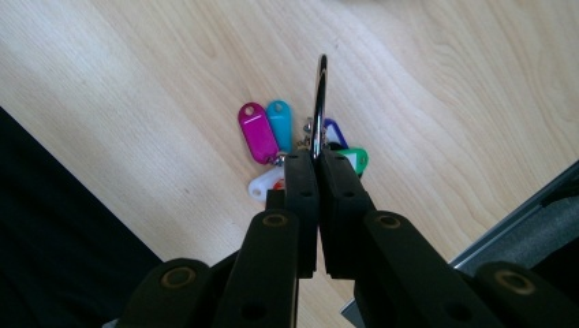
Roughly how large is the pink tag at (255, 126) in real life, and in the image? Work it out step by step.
Real size ≈ 4.6 cm
Edge pixels: (247, 104), (270, 162)
Size in pixels = √((270 - 247)² + (162 - 104)²) = 62 px
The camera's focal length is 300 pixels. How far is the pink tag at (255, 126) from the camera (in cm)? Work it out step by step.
Depth = focal length · real size / size in pixels = 300 · 4.6 / 62 = 22.3 cm
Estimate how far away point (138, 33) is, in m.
0.203
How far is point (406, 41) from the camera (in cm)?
23.5
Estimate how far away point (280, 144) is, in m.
0.226
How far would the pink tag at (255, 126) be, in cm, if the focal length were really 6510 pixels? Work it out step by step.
Depth = focal length · real size / size in pixels = 6510 · 4.6 / 62 = 483.0 cm
